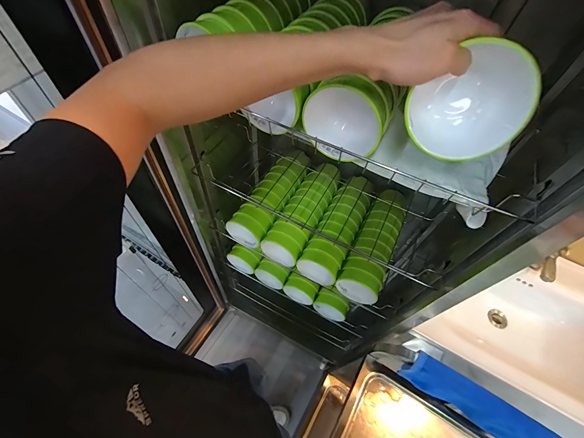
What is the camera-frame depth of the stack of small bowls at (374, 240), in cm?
78.4
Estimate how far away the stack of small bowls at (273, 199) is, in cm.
85.9
